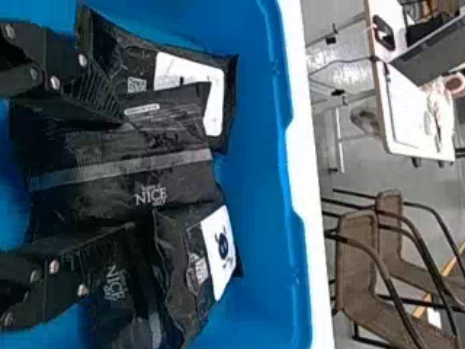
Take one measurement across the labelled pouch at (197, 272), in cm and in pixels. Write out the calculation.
Actual size ≈ 8.1 cm
Edge pixels: (184, 207), (207, 322)
Size in the image = sqrt((207 - 184)^2 + (322 - 207)^2) = 117 px
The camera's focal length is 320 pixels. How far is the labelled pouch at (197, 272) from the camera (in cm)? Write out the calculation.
Distance = focal length * actual size / size in the image = 320 * 8.1 / 117 = 22.2 cm
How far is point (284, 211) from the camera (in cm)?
27.3
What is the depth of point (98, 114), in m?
0.15
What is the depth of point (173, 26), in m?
0.28
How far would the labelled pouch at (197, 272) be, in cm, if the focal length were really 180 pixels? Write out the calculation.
Distance = focal length * actual size / size in the image = 180 * 8.1 / 117 = 12.5 cm
